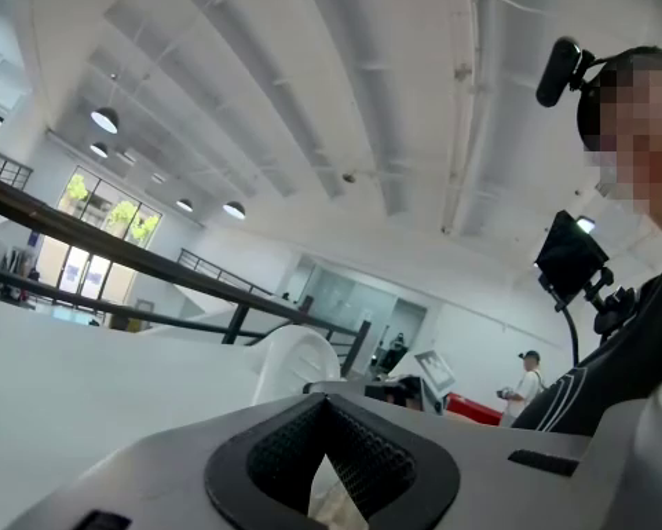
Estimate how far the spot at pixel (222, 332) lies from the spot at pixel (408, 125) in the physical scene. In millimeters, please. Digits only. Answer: 3726
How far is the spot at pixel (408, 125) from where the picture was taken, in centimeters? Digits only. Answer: 298.4
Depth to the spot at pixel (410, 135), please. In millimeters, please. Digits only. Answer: 3119
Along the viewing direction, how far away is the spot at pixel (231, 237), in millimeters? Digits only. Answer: 7115
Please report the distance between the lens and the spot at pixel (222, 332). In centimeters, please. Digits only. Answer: 112.0
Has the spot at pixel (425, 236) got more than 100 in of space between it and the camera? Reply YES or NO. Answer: YES
